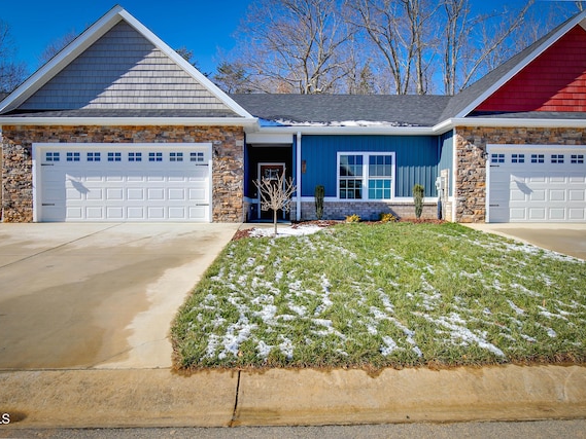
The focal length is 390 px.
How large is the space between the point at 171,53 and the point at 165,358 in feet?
35.3

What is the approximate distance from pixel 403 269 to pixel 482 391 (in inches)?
120

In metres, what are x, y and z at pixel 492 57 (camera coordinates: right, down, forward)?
(14.13, -11.52, 27.59)

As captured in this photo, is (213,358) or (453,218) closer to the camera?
(213,358)

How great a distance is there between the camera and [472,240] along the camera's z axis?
8.76 metres

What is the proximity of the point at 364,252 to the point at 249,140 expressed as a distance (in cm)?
716

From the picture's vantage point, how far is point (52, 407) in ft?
8.95

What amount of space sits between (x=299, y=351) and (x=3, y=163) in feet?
40.6

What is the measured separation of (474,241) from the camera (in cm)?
862

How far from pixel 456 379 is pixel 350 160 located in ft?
35.5

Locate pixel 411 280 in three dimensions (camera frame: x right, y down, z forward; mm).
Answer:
(1647, 846, 5402)

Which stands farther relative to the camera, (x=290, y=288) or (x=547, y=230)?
(x=547, y=230)

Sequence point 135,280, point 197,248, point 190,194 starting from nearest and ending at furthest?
1. point 135,280
2. point 197,248
3. point 190,194

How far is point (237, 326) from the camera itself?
152 inches

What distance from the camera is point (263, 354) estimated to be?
3345 millimetres

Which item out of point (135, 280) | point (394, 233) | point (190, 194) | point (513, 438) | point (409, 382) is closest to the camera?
point (513, 438)

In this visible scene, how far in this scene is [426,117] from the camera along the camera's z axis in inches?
551

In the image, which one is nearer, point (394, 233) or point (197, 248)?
point (197, 248)

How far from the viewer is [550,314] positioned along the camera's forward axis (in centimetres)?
429

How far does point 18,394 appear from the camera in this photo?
2.85 metres

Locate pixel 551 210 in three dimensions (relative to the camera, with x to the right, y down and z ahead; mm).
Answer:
(8003, -288, 12110)

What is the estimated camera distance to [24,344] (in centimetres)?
355

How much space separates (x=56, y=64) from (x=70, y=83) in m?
0.63
